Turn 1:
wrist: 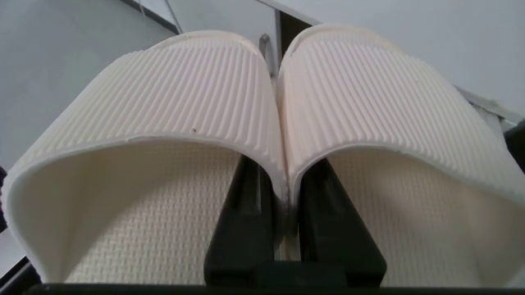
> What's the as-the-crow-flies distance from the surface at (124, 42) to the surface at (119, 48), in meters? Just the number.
0.05
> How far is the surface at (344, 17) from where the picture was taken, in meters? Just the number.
0.37
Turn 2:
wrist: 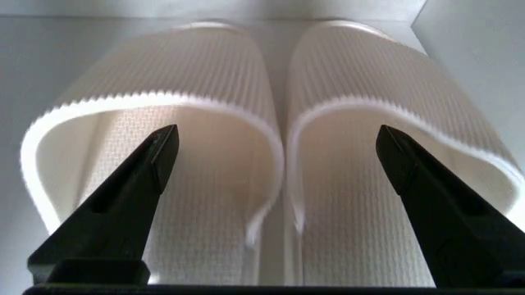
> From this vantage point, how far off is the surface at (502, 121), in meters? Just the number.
0.18
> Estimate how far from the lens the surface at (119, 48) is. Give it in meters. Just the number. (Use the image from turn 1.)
1.35
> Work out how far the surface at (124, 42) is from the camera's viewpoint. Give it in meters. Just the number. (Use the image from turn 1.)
1.34
